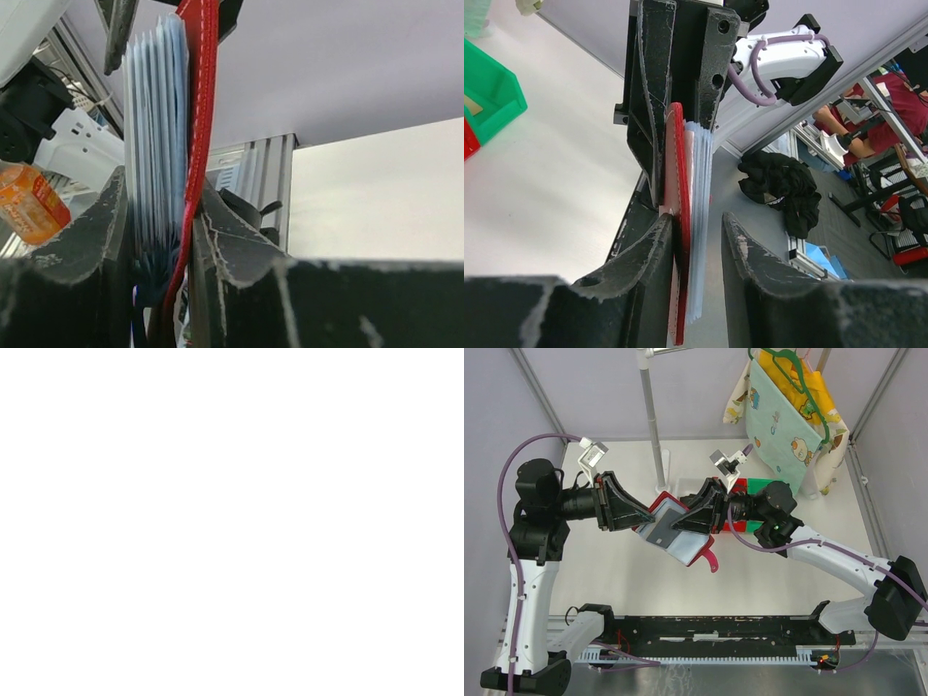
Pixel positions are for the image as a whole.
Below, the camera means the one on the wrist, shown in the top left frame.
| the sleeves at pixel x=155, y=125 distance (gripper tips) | 4.0 cm. |
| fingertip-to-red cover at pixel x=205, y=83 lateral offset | Right: 1.1 cm. |
